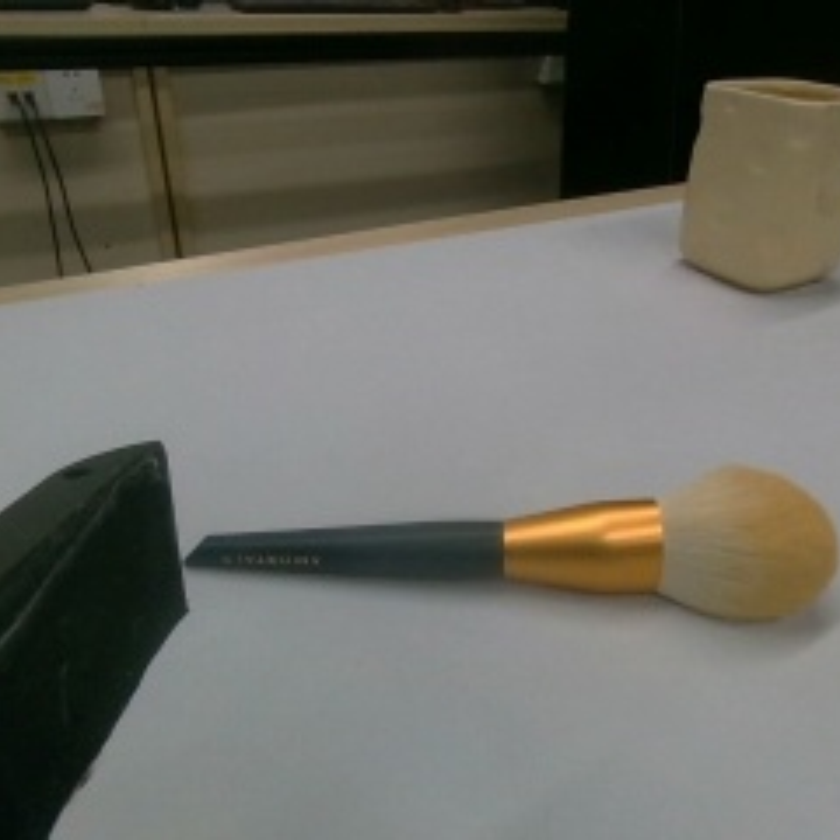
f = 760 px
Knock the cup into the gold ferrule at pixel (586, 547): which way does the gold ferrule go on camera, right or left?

Left

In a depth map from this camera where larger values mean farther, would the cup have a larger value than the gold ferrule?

Yes

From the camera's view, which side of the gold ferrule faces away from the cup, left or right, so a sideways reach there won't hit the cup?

Left

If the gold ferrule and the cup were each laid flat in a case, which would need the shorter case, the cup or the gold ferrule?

The gold ferrule

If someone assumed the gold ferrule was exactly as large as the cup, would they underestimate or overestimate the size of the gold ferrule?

Overestimate

